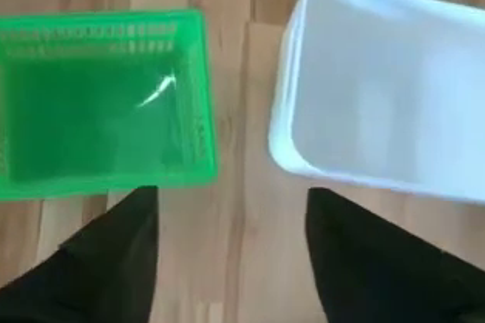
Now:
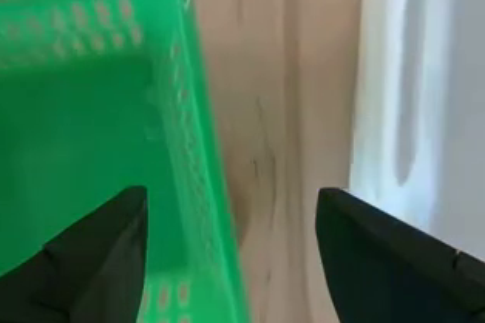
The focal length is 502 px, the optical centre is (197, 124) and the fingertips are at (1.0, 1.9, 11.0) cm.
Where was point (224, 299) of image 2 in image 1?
[207, 161]
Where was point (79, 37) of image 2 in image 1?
[146, 39]
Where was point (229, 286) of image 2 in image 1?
[211, 155]
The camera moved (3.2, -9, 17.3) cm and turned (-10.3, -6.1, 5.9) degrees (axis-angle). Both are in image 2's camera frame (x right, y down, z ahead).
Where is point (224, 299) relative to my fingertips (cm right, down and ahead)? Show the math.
Match in image 1: (207, 161)
Lens distortion: small
Corrected for the turn = (207, 161) rotated by (10.3, 6.1, -5.9) degrees = (260, 66)
Parallax in y = 66 - 299 = -233 px
Pixels from centre = 66 - 124 = -58 px
Depth = (focal length * move down - pixels from centre * move ahead) / parallax = (502 * (-9) - (-58) * 17.3) / (-233) = (-4518 - (-1003.4)) / (-233) = -3514.6 / (-233) = 15.1 cm
Right of the camera = (x - centre x) * depth / focal length = (224 - 197) * 15.1 / 502 = 0.8 cm
Down from the camera = (y - centre y) * depth / focal length = (299 - 124) * 15.1 / 502 = 5.3 cm
From the fingertips = (right, down, depth) - fingertips = (0.8, 5.3, 15.1) - (1.0, 1.9, 11.0) = (-0.2, 3.4, 4.1) cm
Is that point where the fingertips would close? no
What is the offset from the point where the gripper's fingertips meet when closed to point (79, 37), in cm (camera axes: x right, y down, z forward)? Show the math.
Match in image 1: (146, 39)
Lens distortion: small
Corrected for the turn = (146, 39) rotated by (10.3, 6.1, -5.9) degrees = (185, -54)
Parallax in x = 185 - 79 = 106 px
Pixels from centre = 185 - 197 = -12 px
Depth = (focal length * move right - pixels from centre * move ahead) / parallax = (502 * 3.2 - (-12) * 17.3) / 106 = (1606.4 - (-207.6)) / 106 = 1814 / 106 = 17.1 cm
Right of the camera = (x - centre x) * depth / focal length = (79 - 197) * 17.1 / 502 = -4.0 cm
Down from the camera = (y - centre y) * depth / focal length = (37 - 124) * 17.1 / 502 = -3.0 cm
From the fingertips = (right, down, depth) - fingertips = (-4.0, -3.0, 17.1) - (1.0, 1.9, 11.0) = (-5.0, -4.9, 6.1) cm
Is that point where the fingertips would close? no
